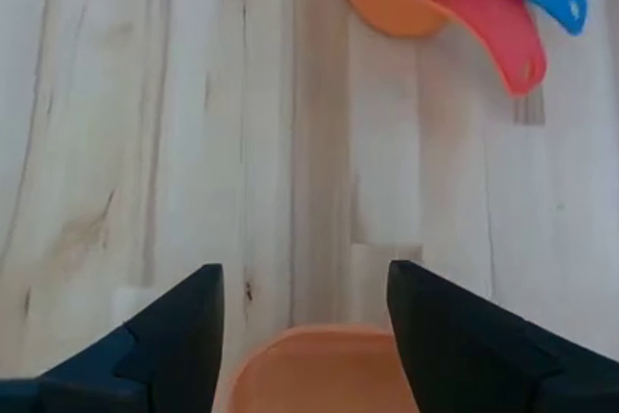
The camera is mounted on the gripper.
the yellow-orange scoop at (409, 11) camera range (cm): 28.7
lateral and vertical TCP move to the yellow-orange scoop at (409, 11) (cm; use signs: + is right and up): [7.6, 6.1]
